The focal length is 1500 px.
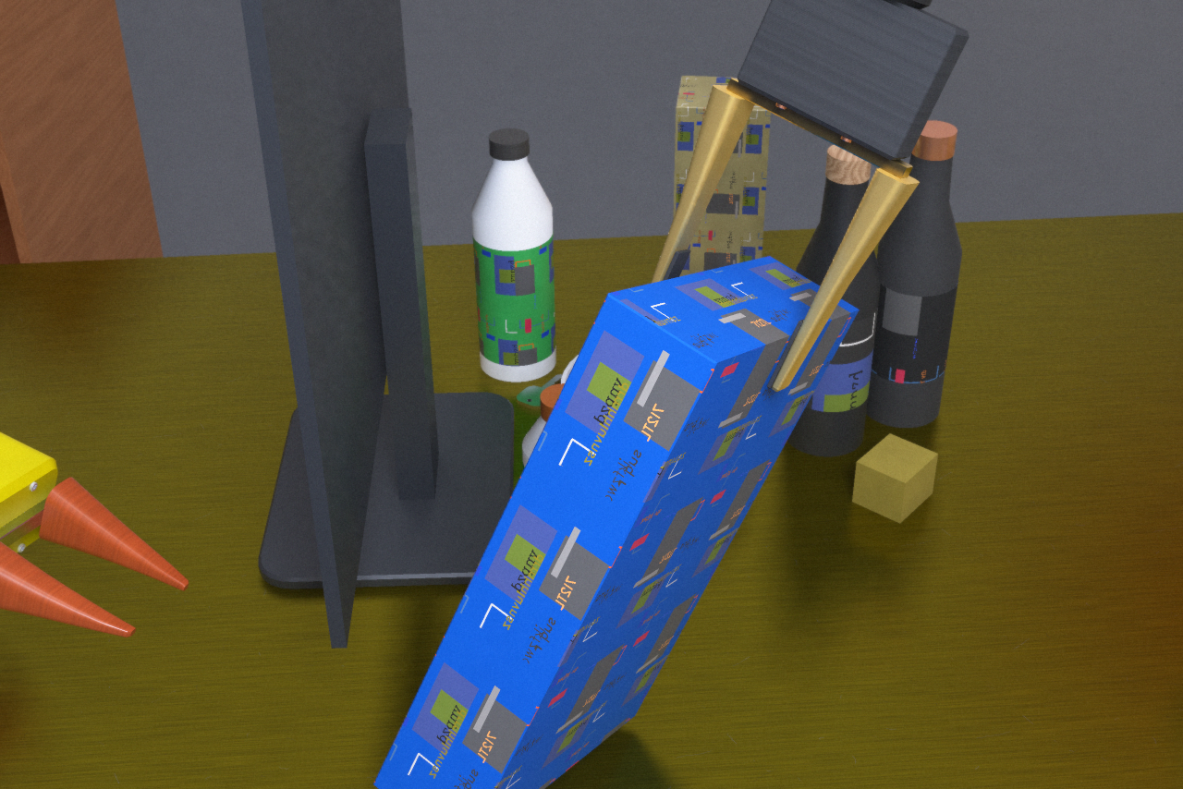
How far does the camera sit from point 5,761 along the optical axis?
2.848 ft

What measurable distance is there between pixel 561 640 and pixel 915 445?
46.7cm

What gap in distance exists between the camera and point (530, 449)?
96.9 centimetres

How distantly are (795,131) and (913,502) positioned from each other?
245.1cm

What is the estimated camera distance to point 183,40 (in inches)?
154.15

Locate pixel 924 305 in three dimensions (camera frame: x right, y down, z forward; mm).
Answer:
(240, -64, 1082)

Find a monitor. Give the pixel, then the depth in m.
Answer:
(361,322), 0.885 m

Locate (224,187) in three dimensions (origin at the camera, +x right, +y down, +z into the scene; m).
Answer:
(-0.778, -0.439, 3.180)

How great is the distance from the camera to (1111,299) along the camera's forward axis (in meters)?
1.30

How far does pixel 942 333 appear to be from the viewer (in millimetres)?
1102

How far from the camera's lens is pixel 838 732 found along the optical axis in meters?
0.88

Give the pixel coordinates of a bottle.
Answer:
(917,290)

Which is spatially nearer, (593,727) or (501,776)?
(501,776)

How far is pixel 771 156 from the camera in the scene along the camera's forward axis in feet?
10.78

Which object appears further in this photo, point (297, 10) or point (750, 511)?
point (750, 511)

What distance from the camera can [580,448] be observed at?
0.65m

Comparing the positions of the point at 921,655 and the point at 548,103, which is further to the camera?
the point at 548,103

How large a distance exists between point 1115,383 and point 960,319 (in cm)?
14.4

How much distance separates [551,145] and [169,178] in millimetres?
829
